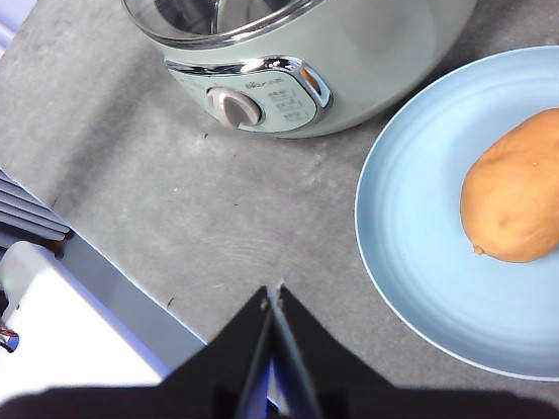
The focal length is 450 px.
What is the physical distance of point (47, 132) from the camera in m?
0.571

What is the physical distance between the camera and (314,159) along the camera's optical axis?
1.219 feet

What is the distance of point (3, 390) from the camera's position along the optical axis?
455mm

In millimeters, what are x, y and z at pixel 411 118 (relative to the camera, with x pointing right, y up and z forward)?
(93, 64, 322)

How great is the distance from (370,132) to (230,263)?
15.4cm

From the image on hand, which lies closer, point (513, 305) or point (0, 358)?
point (513, 305)

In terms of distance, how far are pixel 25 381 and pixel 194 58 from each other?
0.362 m

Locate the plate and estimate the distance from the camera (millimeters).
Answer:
(416, 241), 307 millimeters

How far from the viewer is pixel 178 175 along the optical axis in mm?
439

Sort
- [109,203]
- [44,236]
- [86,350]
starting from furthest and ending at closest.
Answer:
[44,236]
[109,203]
[86,350]

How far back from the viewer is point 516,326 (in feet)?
0.863

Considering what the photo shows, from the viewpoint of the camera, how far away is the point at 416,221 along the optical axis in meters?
0.312

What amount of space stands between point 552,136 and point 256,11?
0.811ft

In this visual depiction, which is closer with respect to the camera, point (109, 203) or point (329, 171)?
point (329, 171)

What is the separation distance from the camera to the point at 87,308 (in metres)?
0.435

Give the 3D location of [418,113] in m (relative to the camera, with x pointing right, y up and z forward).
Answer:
(0.098, 0.067, 0.322)

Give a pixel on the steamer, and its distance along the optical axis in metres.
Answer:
(347, 61), 0.280 metres

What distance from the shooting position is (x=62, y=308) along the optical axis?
0.452 meters

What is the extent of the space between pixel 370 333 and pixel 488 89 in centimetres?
18.2

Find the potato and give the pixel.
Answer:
(531, 185)
